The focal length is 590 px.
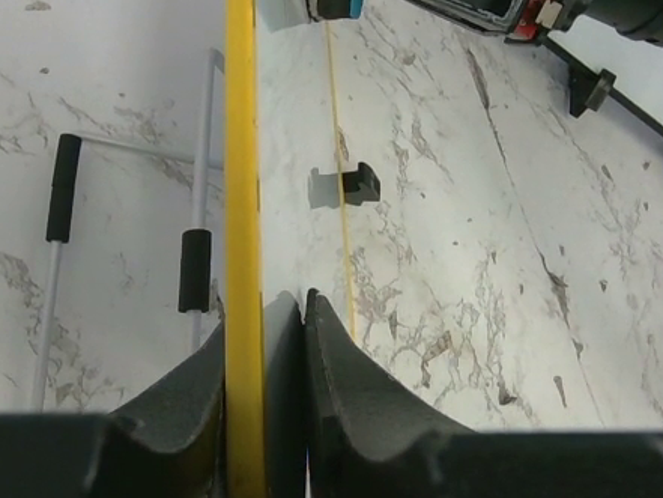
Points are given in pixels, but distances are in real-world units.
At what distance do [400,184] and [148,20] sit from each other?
7.19 inches

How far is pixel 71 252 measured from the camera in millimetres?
272

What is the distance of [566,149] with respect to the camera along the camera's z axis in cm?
47.9

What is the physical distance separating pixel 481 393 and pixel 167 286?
0.669ft

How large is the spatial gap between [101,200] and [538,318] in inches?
11.57

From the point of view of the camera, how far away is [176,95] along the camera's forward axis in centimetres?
32.1

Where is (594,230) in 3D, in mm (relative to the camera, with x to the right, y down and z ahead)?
(201, -14, 468)

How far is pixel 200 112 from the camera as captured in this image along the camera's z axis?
1.070 ft

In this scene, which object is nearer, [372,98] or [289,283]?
[289,283]

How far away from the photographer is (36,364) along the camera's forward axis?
252 mm

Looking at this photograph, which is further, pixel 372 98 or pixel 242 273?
pixel 372 98

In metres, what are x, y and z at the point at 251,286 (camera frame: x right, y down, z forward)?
(-0.013, 0.006, 0.097)

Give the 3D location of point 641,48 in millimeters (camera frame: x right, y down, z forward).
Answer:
(241, -156, 473)

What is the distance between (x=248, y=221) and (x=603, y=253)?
42.6 centimetres

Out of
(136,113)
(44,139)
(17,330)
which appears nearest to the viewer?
(17,330)

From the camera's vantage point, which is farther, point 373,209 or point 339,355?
point 373,209

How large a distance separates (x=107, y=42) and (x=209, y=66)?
0.190 ft

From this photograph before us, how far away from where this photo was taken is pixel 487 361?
1.249ft

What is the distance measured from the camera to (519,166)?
1.463 ft

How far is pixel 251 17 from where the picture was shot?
0.12 m

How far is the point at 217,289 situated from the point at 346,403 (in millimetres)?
229

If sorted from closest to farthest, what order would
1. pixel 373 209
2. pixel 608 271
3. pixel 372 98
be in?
pixel 373 209, pixel 372 98, pixel 608 271

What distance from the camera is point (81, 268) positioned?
272 mm
